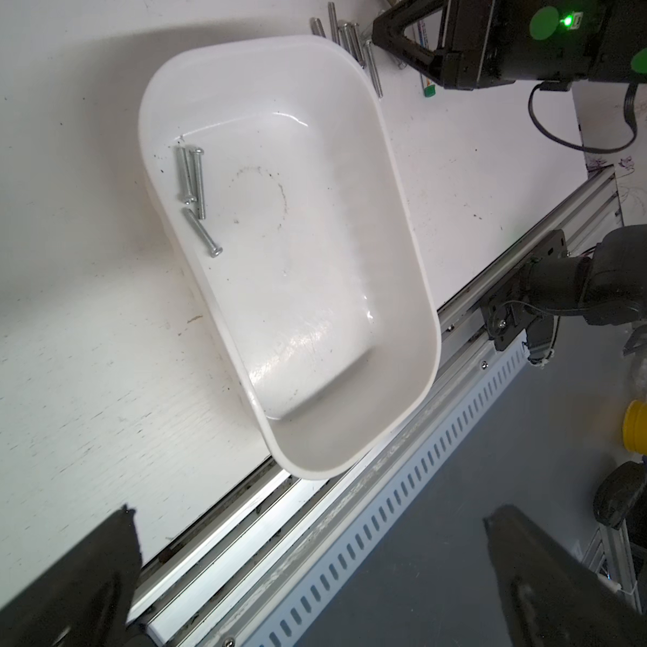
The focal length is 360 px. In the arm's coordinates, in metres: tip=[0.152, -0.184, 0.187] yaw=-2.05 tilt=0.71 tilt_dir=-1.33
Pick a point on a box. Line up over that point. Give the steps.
Box: at (310, 252)
Spot straight below the gripper: (176, 393)
Error right in the image ~ 0.102 m
Error up in the image ~ 0.096 m
Image right, in the arm's axes = (cos(yaw), sin(yaw)) = (cos(-2.05), sin(-2.05)) = (-0.461, -0.887)
Image up, in the arm's axes = (-sin(yaw), cos(yaw)) = (0.887, -0.461)
Move = error right * image right + error up * image up = 0.102 * (-0.461, -0.887) + 0.096 * (0.887, -0.461) = (0.038, -0.135) m
New position = tip + move = (0.152, -0.184) + (0.038, -0.135) = (0.190, -0.319) m
Length of the move = sqrt(0.038**2 + (-0.135)**2) = 0.140 m
Lined up before the move (within 0.02 m)? 0.140 >= 0.02, so no
